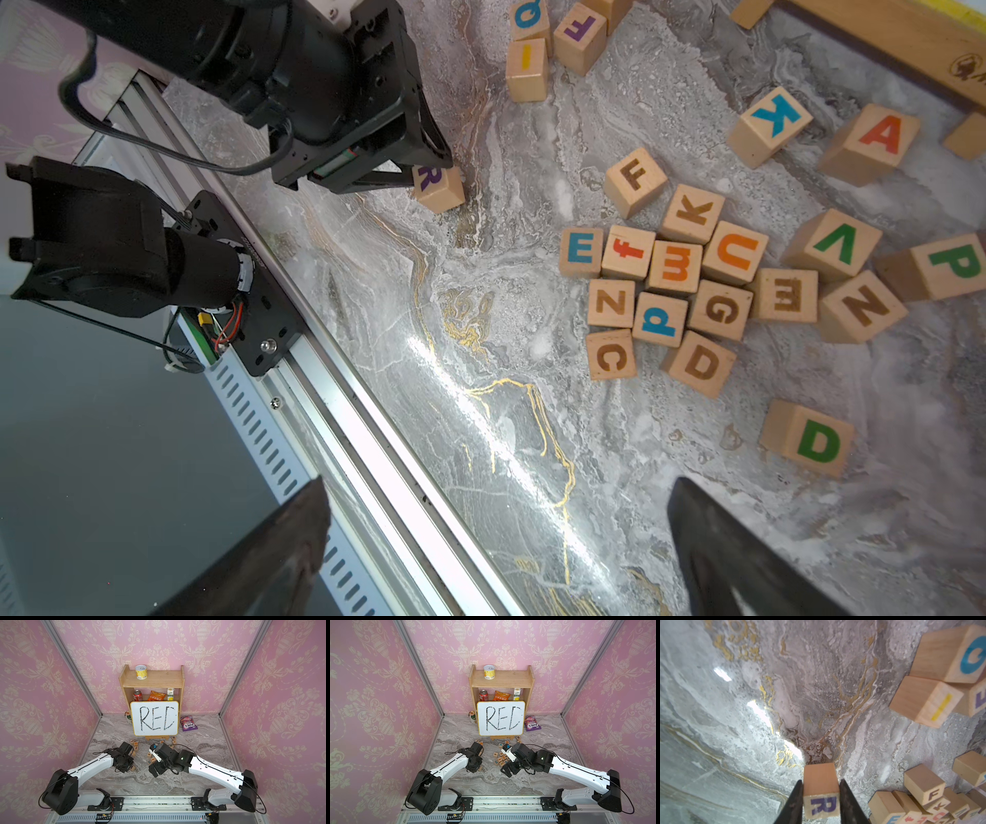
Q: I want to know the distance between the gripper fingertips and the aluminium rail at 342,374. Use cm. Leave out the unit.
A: 26.2
